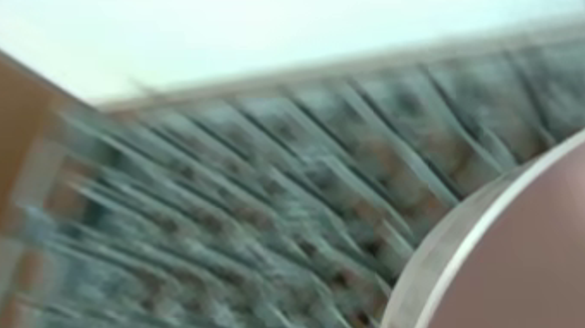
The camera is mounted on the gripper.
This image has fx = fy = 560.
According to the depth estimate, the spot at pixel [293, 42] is 51.0 centimetres from the camera.
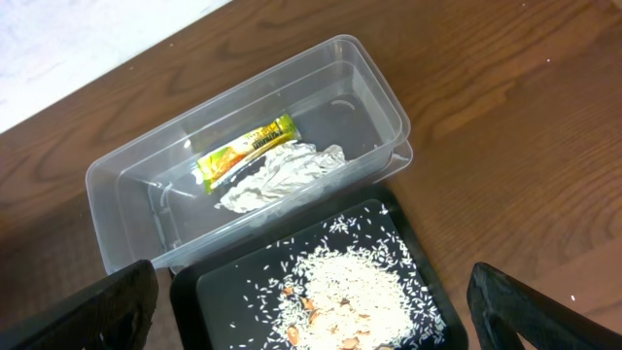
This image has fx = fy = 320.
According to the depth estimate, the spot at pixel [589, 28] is 38.0 centimetres from the camera.
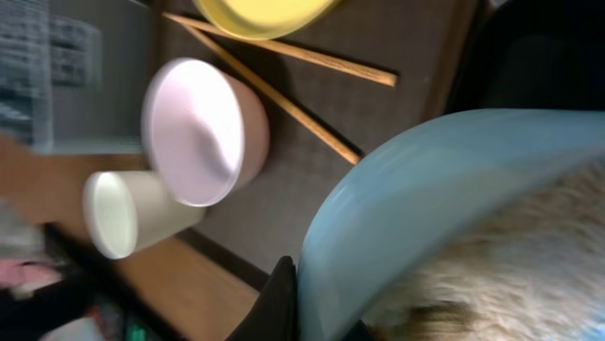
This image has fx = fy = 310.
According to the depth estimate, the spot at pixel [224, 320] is 32.9 centimetres from the camera.
